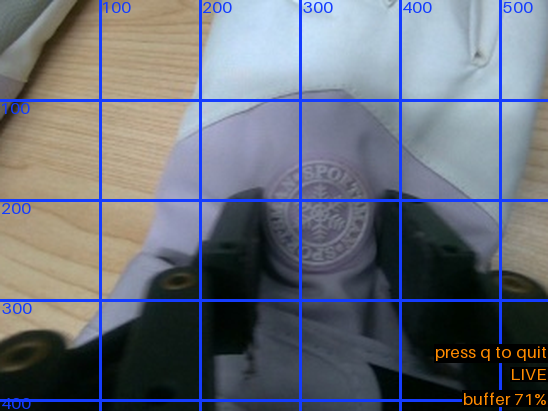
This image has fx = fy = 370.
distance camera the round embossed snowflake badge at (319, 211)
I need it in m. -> Approximately 0.086 m.
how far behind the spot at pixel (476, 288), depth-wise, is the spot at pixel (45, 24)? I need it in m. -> Approximately 0.105 m.
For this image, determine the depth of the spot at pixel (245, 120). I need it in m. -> Approximately 0.095 m.
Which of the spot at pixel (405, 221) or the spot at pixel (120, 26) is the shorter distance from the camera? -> The spot at pixel (405, 221).
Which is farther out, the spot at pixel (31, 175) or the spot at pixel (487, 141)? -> The spot at pixel (31, 175).
